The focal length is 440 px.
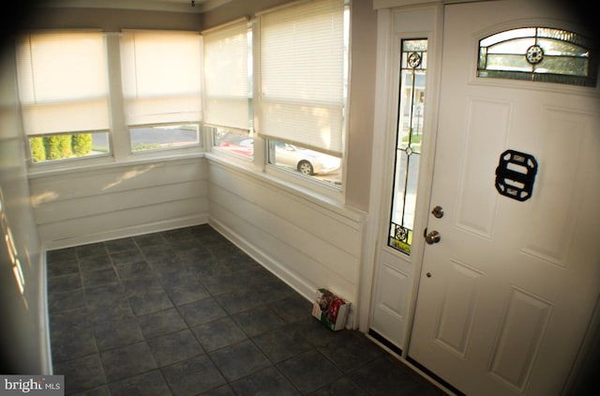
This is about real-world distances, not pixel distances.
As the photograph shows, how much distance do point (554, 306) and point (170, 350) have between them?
235 centimetres

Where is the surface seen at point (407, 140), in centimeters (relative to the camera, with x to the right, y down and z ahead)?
(66, -35, 266)

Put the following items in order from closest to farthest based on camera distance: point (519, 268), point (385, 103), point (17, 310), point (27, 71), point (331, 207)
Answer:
1. point (17, 310)
2. point (519, 268)
3. point (385, 103)
4. point (331, 207)
5. point (27, 71)

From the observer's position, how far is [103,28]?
4465 millimetres

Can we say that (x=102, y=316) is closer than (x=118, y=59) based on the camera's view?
Yes

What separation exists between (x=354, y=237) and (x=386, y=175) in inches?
21.6

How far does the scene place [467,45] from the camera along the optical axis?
7.31 feet

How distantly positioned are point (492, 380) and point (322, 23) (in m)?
2.50

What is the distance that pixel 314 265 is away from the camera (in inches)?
142

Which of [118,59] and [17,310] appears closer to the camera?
[17,310]

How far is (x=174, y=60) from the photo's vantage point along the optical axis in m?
4.91

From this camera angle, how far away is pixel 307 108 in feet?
11.1

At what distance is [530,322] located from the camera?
2139mm

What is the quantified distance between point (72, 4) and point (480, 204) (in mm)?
4224

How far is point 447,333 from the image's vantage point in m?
2.60

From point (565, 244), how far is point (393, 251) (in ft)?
3.62

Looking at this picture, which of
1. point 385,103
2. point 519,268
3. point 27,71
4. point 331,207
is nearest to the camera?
point 519,268

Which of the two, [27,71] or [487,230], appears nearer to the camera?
[487,230]

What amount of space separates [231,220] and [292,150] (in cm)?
143

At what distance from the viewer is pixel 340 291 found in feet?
11.0

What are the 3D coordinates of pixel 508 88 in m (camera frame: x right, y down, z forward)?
(1.00, -0.52, 2.09)

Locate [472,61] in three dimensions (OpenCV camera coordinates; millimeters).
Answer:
(881, -695, 2221)

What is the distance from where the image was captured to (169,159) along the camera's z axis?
200 inches
